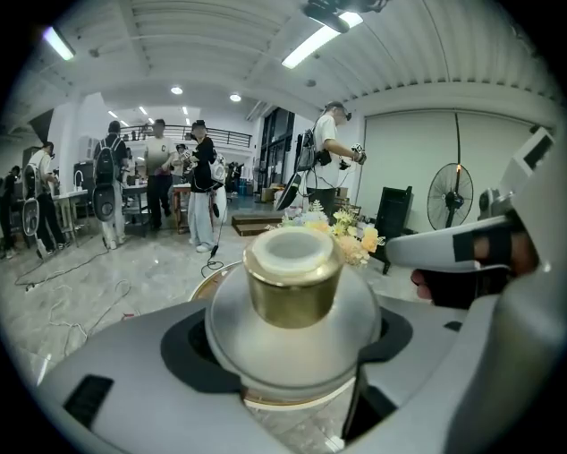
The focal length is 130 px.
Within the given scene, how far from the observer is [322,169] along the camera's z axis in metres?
1.12

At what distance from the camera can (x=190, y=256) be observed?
50.50 inches

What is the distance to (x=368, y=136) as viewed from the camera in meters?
2.07

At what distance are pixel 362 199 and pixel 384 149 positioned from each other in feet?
3.33

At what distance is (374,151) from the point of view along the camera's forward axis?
6.682 feet

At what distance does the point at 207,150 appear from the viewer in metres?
1.17

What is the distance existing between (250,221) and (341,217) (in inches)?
85.04

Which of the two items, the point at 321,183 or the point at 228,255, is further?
the point at 228,255

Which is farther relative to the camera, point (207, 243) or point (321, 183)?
point (207, 243)

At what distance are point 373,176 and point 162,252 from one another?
3.42m

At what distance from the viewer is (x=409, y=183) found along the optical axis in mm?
1639

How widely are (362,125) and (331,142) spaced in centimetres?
209.7

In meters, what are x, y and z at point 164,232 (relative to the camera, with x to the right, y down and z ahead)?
(-1.855, 0.085, 1.702)

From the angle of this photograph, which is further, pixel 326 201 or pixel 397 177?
pixel 397 177

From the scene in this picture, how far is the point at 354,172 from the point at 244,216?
7.312 feet

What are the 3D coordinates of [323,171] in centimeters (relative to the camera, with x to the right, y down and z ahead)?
(35.3, -49.5, 112.0)

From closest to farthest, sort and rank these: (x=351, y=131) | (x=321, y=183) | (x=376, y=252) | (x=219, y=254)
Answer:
(x=321, y=183), (x=219, y=254), (x=376, y=252), (x=351, y=131)

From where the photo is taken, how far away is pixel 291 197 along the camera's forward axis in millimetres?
1272

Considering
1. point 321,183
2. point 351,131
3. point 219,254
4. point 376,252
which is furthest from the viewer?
point 351,131

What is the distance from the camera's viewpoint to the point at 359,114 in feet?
6.32

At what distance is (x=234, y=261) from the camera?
1.36 m

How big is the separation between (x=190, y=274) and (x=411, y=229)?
297.5 centimetres

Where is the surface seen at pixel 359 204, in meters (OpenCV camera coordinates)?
(1.517, -0.445, 2.437)
